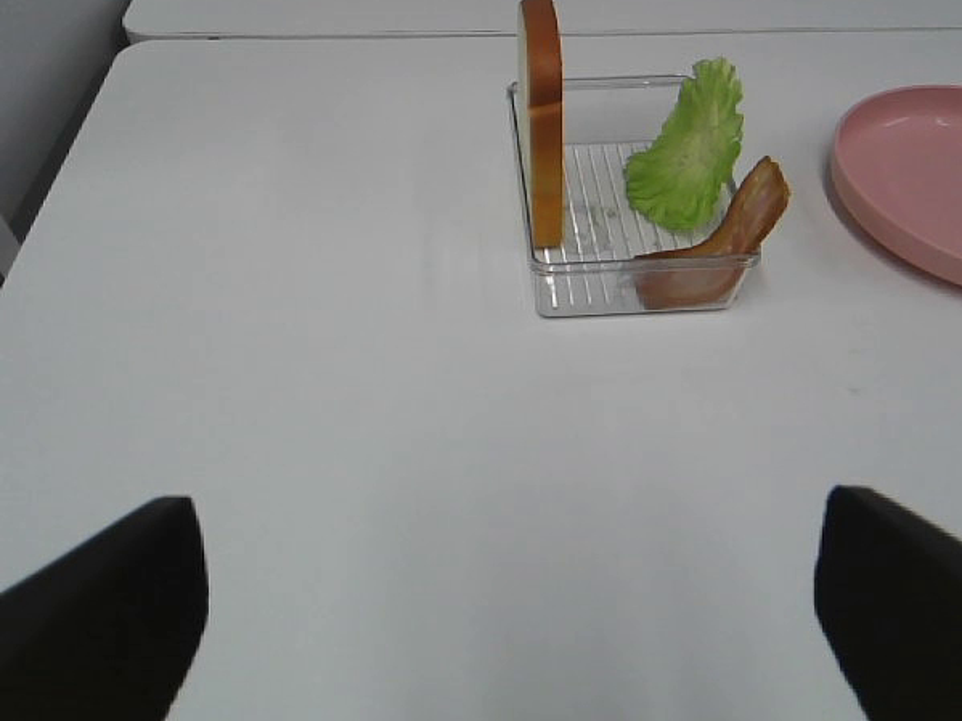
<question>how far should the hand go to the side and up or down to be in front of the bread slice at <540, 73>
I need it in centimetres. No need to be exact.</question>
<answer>2 cm right, then 5 cm up</answer>
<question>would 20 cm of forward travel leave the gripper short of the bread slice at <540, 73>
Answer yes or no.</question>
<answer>Yes</answer>
